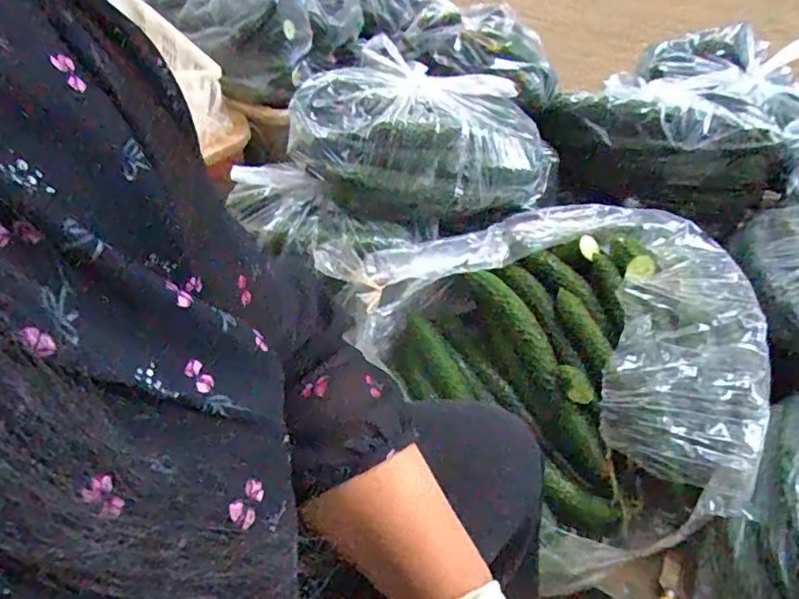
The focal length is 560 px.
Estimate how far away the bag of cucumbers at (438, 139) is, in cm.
76.3
